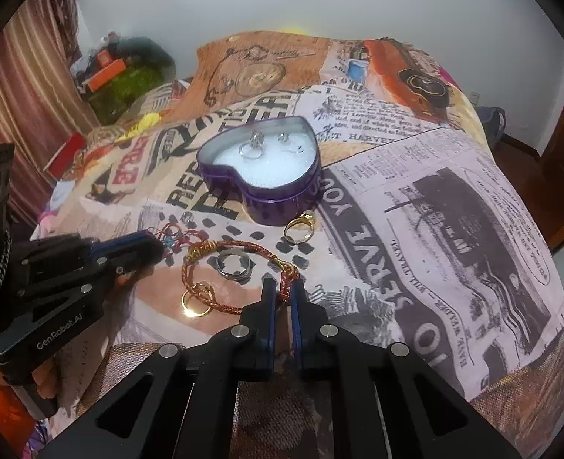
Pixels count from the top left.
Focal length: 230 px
**Checking: how far is the spot at pixel x=327, y=278 from my camera right now?**
12.9 cm

**What depth would a depth sensor at the camera report for the spot at pixel x=422, y=160?**
17.8 cm

**Based on this photo, what's the distance between the spot at pixel x=438, y=293 and the spot at pixel x=188, y=59?**
180.0 cm

**How far back from the lens is the spot at pixel x=340, y=68?**
41.3 cm

**i need the depth for the spot at pixel x=294, y=416**
6.9 cm

**I want to know how far the spot at pixel x=255, y=113 is from the camera.**
24.5 cm

